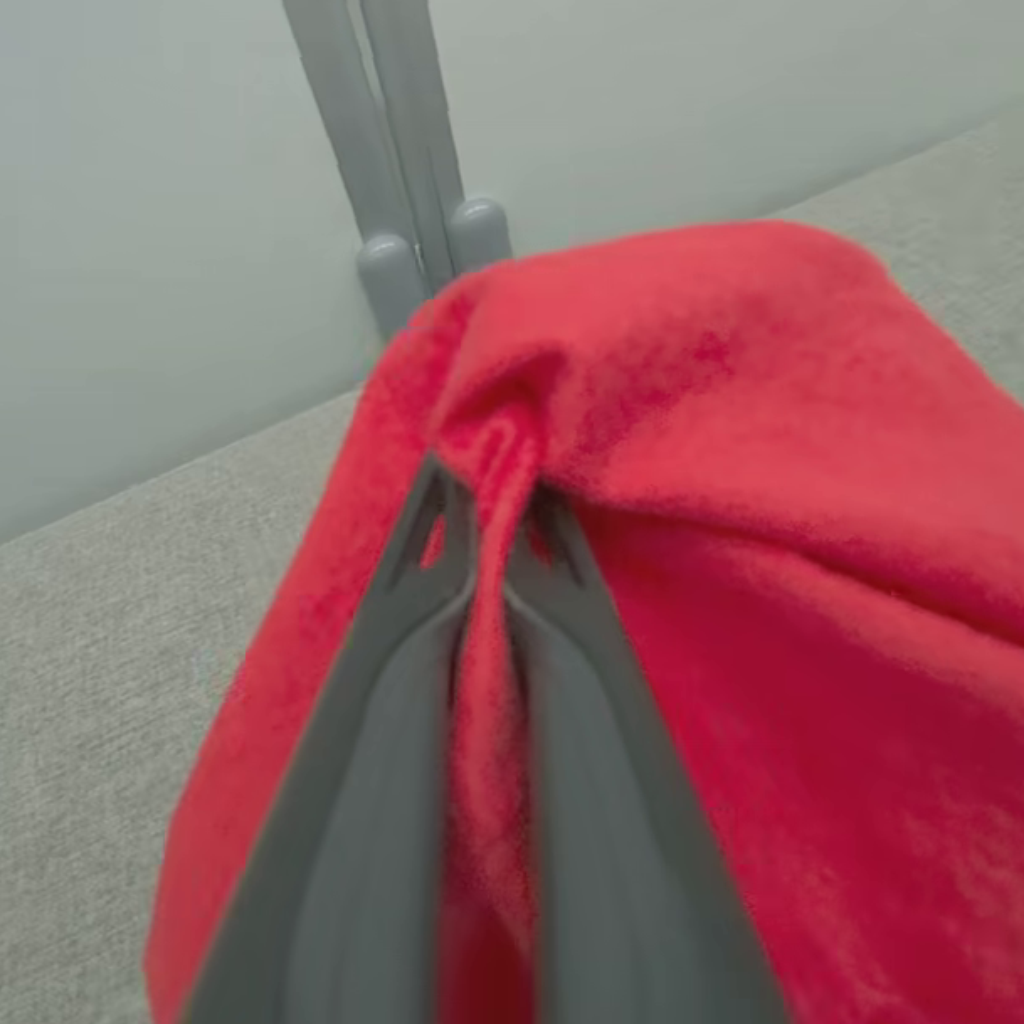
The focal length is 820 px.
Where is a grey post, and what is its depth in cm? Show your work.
Location: (379, 95)
Edges: (311, 90), (438, 52)
Span in pixels = sqrt((438 - 311)^2 + (90 - 52)^2) = 133 px
Real span ≈ 7.5 cm
Depth = focal length * real span / span in pixels = 820 * 7.5 / 133 = 46.2 cm
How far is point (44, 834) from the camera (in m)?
0.186
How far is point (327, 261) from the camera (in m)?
0.531
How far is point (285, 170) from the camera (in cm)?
48.2
